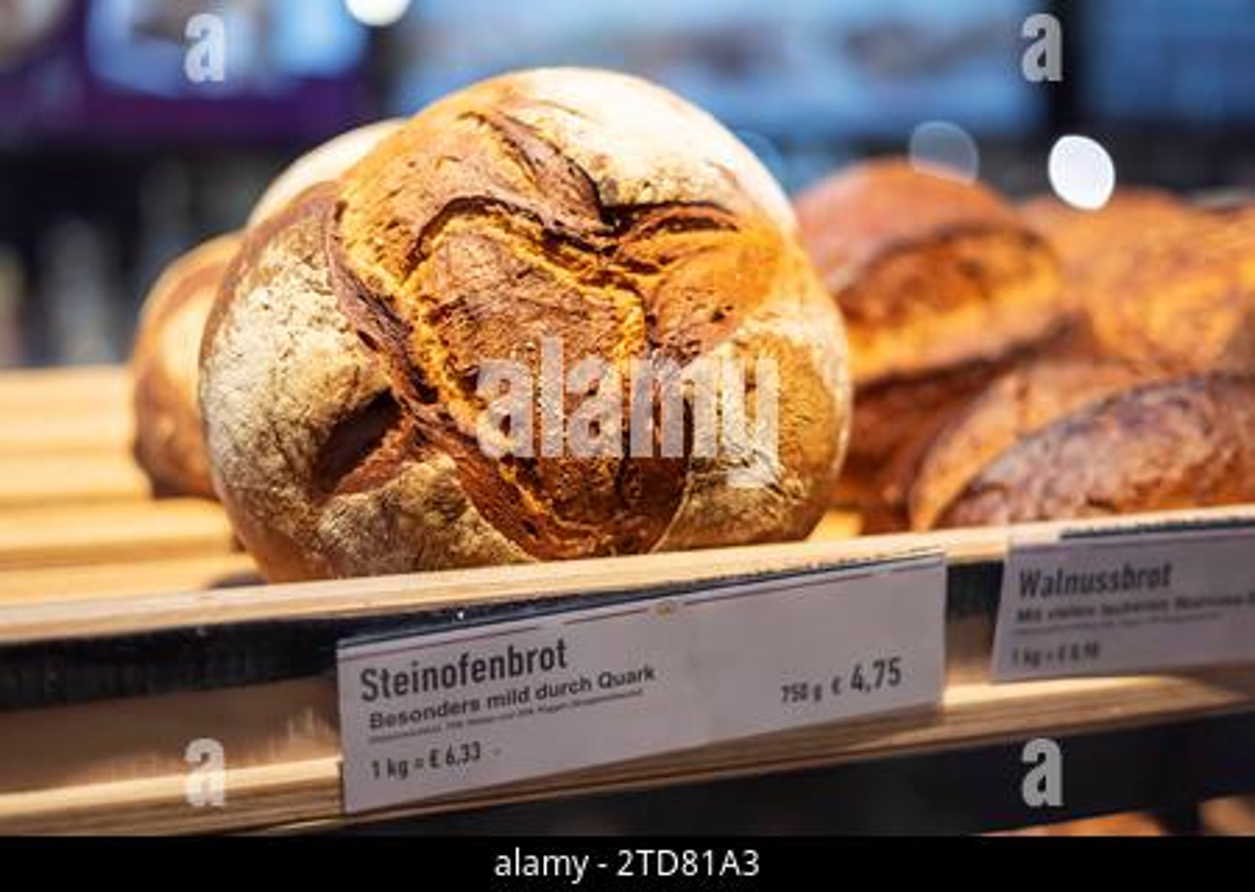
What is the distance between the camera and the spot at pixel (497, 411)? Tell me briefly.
Maybe 28.2 inches.

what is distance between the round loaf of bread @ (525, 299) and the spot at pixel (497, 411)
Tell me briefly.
1.5 inches or so.

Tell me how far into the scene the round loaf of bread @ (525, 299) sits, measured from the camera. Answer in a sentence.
The depth is 28.5 inches.

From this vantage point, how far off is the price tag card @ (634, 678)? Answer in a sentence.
The depth is 27.6 inches.

